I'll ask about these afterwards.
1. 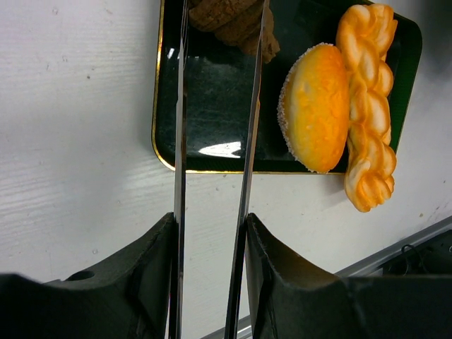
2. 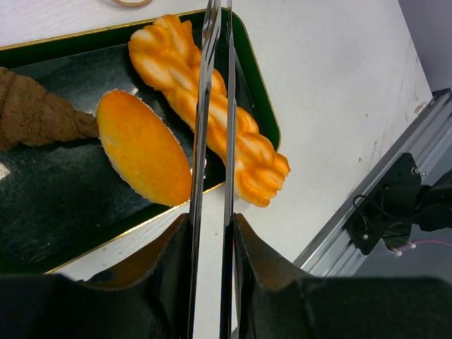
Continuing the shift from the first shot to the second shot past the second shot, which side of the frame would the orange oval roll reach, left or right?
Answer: left
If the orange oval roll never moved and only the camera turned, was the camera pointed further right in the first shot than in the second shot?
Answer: no
